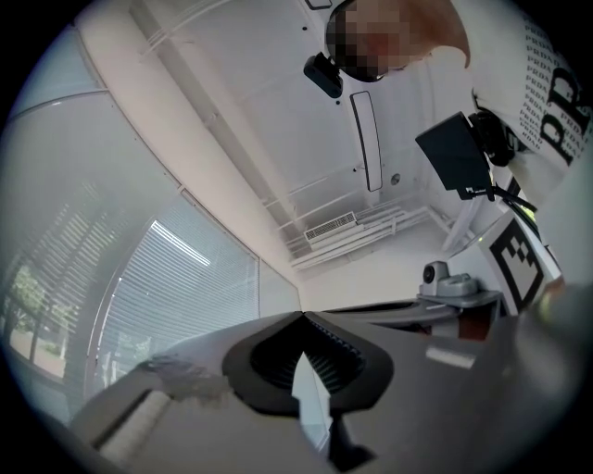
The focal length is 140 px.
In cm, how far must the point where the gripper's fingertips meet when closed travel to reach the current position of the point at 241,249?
147.9

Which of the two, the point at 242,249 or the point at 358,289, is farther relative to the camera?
the point at 358,289

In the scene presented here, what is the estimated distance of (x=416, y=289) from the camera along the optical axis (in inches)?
85.26

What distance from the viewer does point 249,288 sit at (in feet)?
4.421

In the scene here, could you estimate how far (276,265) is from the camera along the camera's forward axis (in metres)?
2.191

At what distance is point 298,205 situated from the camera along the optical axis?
2663 millimetres

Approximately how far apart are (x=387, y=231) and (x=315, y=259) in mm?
1607

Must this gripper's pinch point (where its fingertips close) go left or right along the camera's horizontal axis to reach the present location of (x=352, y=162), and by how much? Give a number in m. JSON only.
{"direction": "right", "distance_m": 0.918}

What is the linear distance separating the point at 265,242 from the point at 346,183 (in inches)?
70.88

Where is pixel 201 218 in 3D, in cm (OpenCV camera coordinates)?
(-80.5, -17.2, 101.3)

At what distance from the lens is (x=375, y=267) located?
2710mm

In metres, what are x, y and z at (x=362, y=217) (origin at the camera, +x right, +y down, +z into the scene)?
(1.371, -0.467, 2.835)

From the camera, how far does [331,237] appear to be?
2.662 m

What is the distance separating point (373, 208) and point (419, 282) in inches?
71.24

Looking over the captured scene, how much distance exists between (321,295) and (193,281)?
242.0 cm

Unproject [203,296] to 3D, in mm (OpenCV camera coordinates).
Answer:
(-654, 398, 808)

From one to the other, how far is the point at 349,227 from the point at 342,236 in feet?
0.759

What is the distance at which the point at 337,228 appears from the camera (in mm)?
2502

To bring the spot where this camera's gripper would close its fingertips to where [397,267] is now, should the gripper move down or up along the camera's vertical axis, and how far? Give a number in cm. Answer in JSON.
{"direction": "down", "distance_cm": 54.1}

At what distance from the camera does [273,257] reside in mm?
2183

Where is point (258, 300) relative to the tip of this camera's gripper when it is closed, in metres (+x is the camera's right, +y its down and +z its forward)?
(-0.452, 0.618, 1.301)

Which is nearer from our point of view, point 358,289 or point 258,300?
point 258,300

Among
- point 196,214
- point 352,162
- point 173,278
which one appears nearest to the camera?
point 173,278

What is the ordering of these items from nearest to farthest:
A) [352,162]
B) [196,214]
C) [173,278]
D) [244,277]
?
1. [173,278]
2. [196,214]
3. [244,277]
4. [352,162]

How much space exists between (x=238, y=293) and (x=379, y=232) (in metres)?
2.728

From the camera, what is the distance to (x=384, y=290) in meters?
2.396

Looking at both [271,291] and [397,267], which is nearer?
[271,291]
